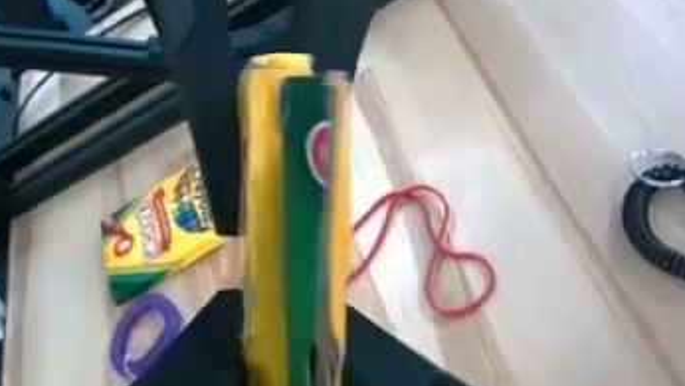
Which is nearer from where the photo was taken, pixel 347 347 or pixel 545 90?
pixel 347 347

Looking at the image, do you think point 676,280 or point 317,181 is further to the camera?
point 676,280

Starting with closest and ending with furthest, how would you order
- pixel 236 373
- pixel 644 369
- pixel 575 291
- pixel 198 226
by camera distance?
1. pixel 236 373
2. pixel 644 369
3. pixel 575 291
4. pixel 198 226

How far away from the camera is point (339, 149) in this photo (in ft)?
0.262

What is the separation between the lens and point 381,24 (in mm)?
445

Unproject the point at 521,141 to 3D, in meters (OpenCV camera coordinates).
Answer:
(0.091, -0.026, 0.359)

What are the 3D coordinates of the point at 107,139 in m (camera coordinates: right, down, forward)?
(-0.183, -0.042, 0.482)

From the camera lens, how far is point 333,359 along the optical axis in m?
0.078

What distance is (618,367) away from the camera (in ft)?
0.938

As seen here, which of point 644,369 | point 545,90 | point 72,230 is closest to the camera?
point 644,369

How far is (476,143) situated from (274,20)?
180mm

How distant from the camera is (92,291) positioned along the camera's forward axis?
42.6 cm

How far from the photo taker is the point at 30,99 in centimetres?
56.9

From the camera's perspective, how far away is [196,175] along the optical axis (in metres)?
0.431

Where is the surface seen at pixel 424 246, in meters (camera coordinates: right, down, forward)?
(0.041, 0.028, 0.348)

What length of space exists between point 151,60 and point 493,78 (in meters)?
0.218

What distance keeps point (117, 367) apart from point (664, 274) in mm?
296

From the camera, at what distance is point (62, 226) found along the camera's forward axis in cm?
47.4

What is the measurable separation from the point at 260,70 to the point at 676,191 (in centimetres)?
28.0

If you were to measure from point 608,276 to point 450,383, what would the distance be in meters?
0.254

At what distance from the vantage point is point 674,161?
32.2 centimetres

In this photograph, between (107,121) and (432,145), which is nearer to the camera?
(432,145)

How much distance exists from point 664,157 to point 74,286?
36.3cm
